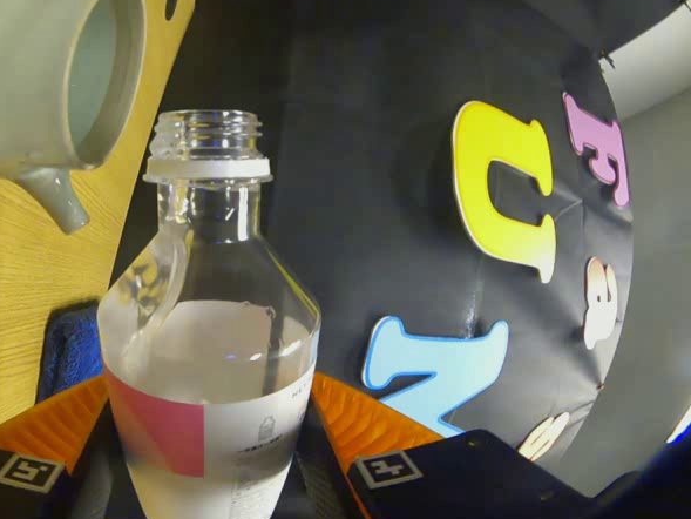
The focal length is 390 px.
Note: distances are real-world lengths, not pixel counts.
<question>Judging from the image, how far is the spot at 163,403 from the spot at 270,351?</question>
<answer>1.1 inches.</answer>
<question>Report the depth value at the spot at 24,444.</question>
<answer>2.3 inches.</answer>
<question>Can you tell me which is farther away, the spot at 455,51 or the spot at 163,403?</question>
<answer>The spot at 455,51.</answer>
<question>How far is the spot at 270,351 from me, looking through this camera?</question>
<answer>3.1 inches.</answer>
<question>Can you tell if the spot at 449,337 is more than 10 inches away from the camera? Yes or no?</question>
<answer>Yes.</answer>
